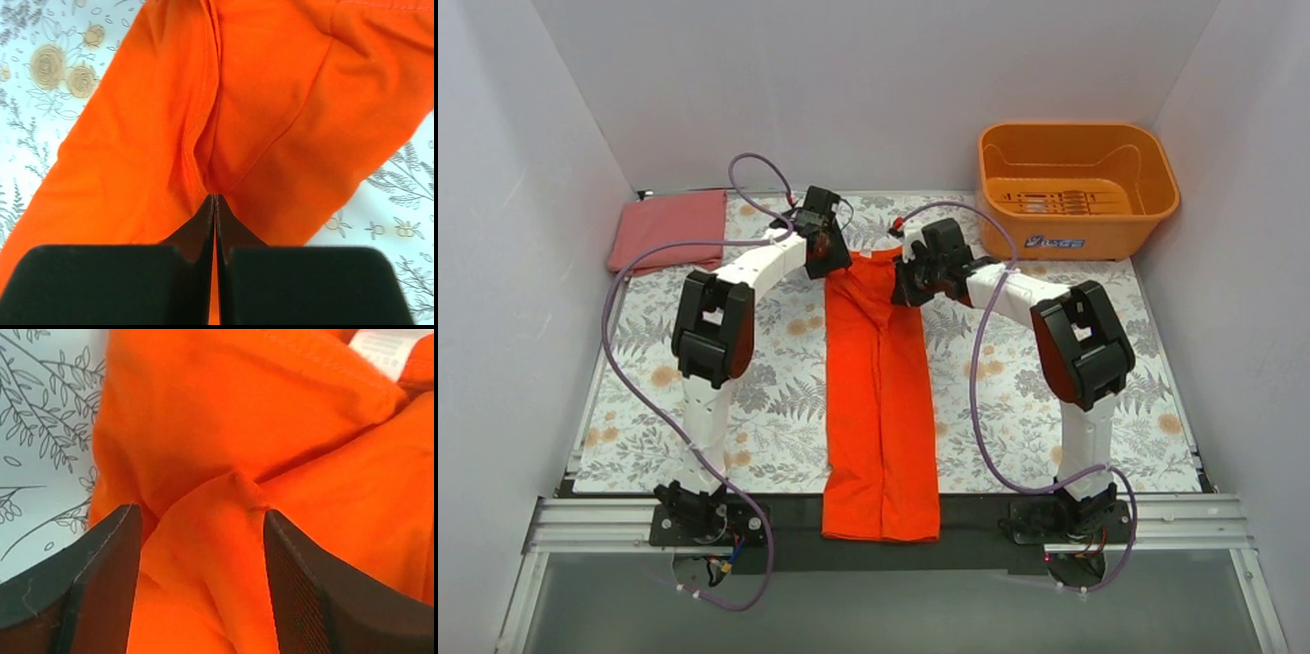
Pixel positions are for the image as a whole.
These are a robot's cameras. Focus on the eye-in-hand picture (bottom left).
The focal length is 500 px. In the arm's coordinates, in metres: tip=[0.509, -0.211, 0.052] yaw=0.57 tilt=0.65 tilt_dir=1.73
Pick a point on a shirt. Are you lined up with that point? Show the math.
Shirt: at (238, 367)
Spot straight below the gripper: (185, 503)
Error right in the picture ≈ 0.016 m
Error up in the picture ≈ 0.043 m
Picture right, in the arm's axes = (cos(yaw), sin(yaw)) = (cos(0.57), sin(0.57)) = (0.842, 0.540)
Picture up, in the arm's axes = (-sin(yaw), cos(yaw)) = (-0.540, 0.842)
Move = error right × picture right + error up × picture up = 0.016 × (0.842, 0.540) + 0.043 × (-0.540, 0.842) = (-0.010, 0.045) m
New position = tip + move = (0.509, -0.211) + (-0.010, 0.045) = (0.499, -0.166) m
Length of the move = √((-0.010)² + 0.045²) = 0.046 m
Lined up (within 0.02 m)? 0.046 ≥ 0.02, so no
